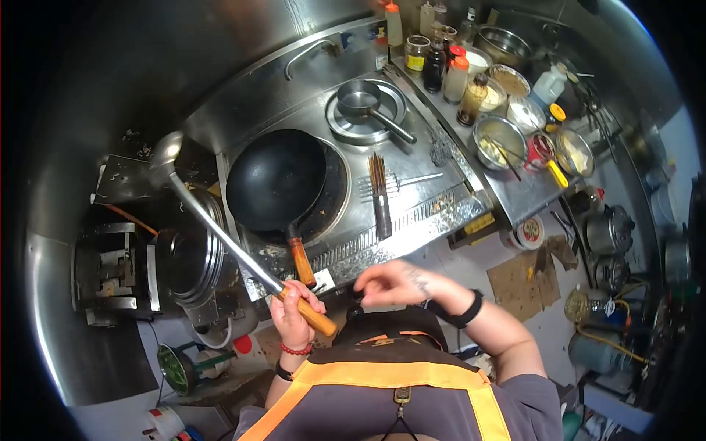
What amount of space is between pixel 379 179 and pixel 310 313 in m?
0.49

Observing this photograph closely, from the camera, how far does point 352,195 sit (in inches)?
30.01

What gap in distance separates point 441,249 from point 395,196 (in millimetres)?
845

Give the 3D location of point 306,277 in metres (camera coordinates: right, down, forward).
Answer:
(-0.128, 0.111, 0.507)

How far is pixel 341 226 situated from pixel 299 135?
1.110 feet

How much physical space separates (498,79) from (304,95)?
83.1cm

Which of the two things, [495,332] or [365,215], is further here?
[365,215]

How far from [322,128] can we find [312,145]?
0.23m

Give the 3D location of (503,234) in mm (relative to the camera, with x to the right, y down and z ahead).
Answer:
(983, 32, 1343)

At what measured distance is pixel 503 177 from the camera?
0.62m

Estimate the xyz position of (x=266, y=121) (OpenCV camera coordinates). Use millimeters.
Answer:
(-396, -451, 807)

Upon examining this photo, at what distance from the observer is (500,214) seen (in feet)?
2.08

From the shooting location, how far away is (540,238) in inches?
44.36

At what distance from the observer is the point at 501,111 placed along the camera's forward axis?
0.67m

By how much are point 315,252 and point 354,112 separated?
0.52 m

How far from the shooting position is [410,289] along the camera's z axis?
1.079 feet

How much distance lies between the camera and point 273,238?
0.69 m

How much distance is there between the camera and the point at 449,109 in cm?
69.9

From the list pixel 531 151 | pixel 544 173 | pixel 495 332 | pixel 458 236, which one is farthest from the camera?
pixel 458 236

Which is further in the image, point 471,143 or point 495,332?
point 471,143

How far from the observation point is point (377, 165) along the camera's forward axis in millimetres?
718

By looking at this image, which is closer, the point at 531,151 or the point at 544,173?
the point at 531,151

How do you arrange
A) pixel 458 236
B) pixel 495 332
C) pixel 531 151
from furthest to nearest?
pixel 458 236 → pixel 531 151 → pixel 495 332
